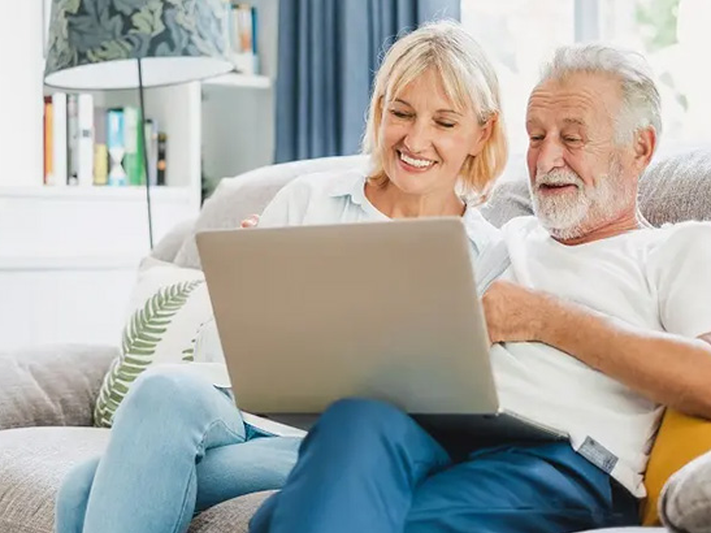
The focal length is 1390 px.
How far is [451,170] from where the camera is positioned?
2150mm

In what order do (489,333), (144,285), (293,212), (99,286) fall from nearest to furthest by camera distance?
(489,333), (293,212), (144,285), (99,286)

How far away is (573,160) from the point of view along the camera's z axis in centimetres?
199

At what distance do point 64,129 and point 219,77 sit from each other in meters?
0.48

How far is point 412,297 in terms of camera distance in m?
1.48

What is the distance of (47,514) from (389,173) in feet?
2.41

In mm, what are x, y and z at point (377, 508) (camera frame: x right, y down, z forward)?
(24, 262, 1506)

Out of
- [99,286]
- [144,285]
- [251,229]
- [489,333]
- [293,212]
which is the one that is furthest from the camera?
[99,286]

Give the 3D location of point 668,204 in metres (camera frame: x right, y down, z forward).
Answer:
(0.48, -0.09, 2.14)

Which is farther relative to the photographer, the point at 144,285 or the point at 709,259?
the point at 144,285

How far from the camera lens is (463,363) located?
4.95ft

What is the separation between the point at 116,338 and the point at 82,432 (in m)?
1.26

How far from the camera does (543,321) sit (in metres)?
1.82

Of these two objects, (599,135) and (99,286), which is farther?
(99,286)

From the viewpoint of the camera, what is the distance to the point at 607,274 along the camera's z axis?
1933 mm

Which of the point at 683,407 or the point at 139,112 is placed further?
the point at 139,112

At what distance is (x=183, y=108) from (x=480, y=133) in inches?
73.8

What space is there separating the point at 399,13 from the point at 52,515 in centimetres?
207

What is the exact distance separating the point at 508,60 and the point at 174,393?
2.39 meters

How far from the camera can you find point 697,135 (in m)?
3.59

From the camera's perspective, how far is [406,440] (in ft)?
5.14

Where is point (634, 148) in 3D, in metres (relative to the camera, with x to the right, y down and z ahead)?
(0.40, -0.17, 2.01)

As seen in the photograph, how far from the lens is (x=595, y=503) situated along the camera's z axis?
5.76 feet
